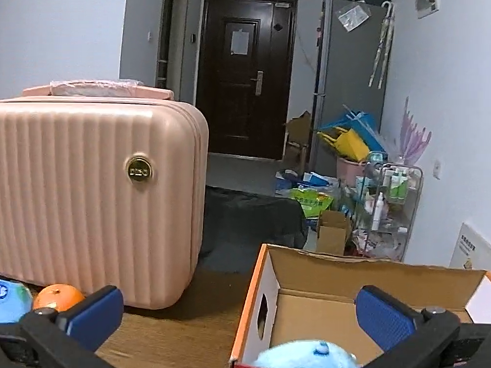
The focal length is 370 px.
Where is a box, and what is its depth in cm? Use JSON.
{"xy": [333, 231], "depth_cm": 203.7}
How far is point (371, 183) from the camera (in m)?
2.051
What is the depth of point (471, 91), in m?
1.309
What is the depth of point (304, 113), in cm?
447.2
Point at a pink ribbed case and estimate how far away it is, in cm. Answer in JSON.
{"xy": [59, 210], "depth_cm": 36.6}
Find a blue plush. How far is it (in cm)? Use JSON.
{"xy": [322, 359], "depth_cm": 25.3}
